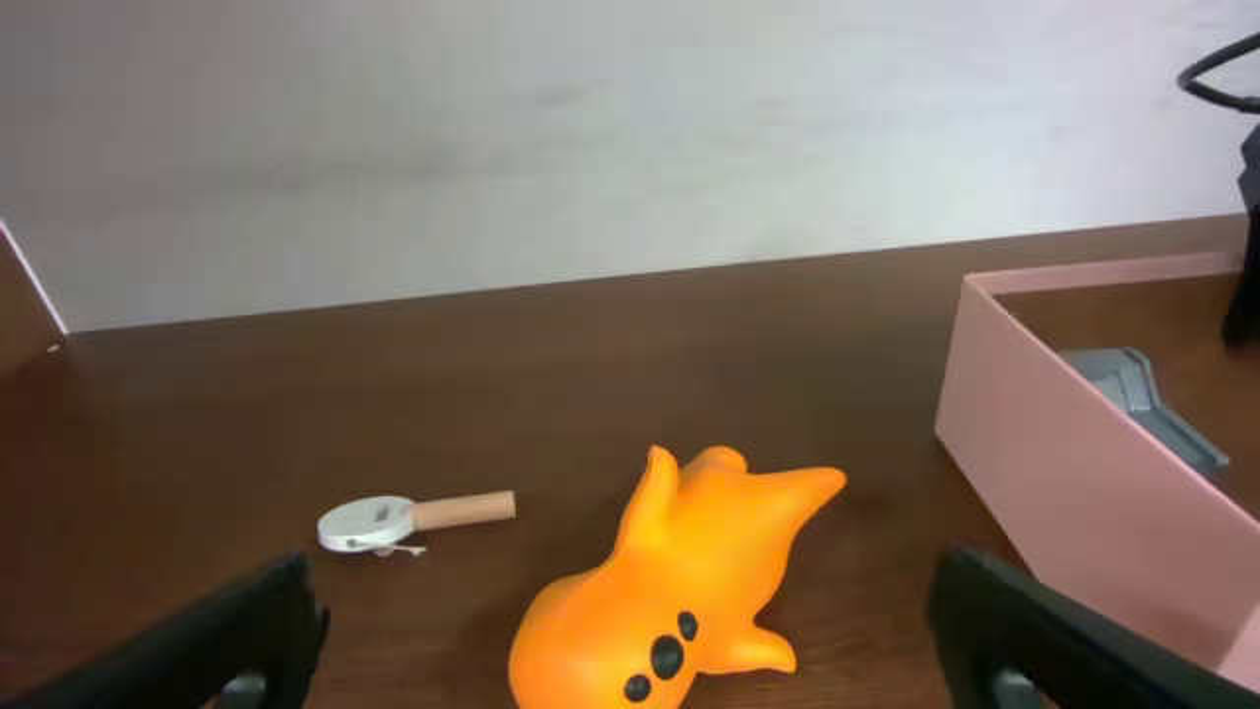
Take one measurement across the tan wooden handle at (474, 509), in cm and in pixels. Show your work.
Actual size ≈ 5.3 cm
Opposite edges: (413, 517), (514, 504)
Size in pixels = √((514 - 413)² + (517 - 504)²) = 102 px
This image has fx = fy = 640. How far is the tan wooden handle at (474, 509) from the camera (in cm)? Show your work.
Distance from the camera = focal length · actual size / size in pixels = 640 · 5.3 / 102 = 33.3 cm
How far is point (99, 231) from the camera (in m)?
0.581
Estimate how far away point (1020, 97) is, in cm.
55.6
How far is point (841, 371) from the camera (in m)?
0.444
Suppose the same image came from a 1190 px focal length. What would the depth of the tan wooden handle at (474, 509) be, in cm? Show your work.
Distance from the camera = focal length · actual size / size in pixels = 1190 · 5.3 / 102 = 61.8 cm
